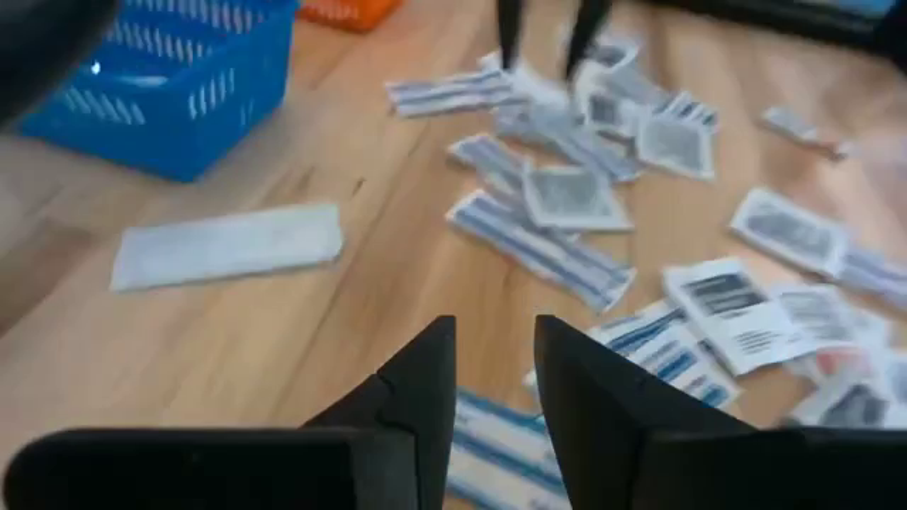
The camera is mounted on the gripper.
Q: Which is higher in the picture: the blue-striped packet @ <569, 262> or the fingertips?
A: The blue-striped packet @ <569, 262>.
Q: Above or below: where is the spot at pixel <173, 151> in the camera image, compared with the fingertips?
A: Above.
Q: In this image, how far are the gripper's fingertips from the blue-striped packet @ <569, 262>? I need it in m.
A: 0.117 m.
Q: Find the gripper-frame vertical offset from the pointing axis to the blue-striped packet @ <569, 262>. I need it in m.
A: Down 0.020 m.
